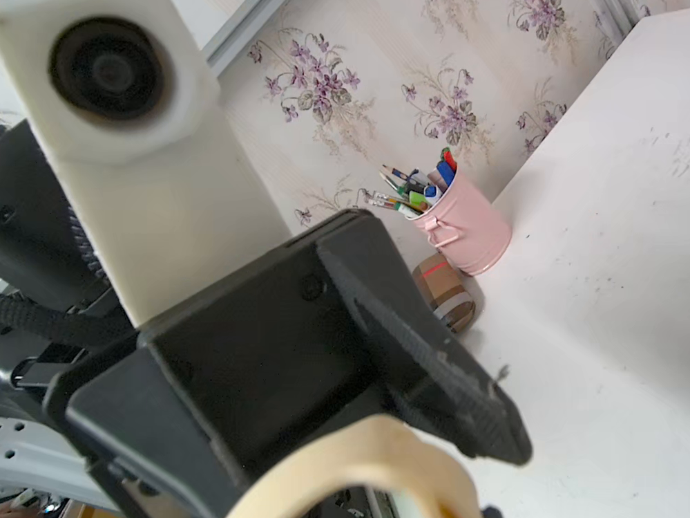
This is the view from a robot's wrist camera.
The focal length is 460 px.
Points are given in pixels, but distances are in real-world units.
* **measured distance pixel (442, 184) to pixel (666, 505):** 42.7 centimeters
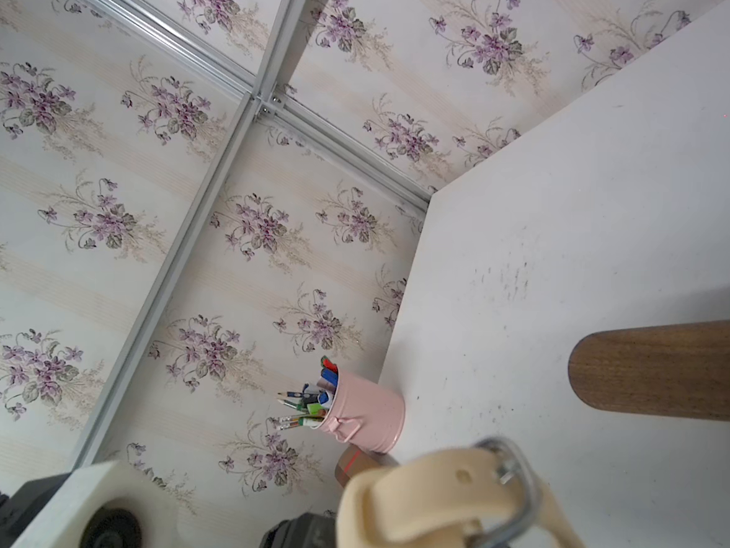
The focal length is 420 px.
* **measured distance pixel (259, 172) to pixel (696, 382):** 69.9 centimeters
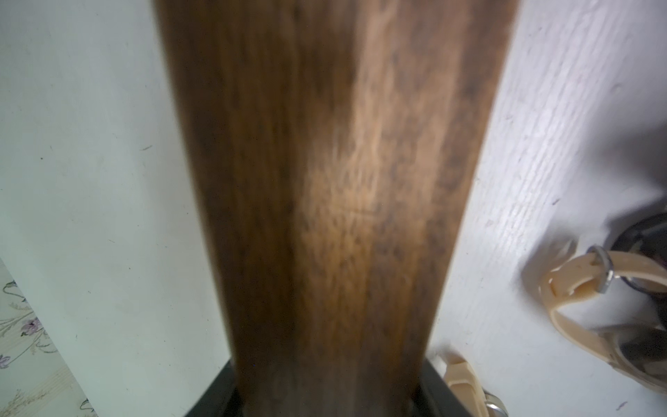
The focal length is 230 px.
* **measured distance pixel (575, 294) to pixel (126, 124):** 28.0 centimeters
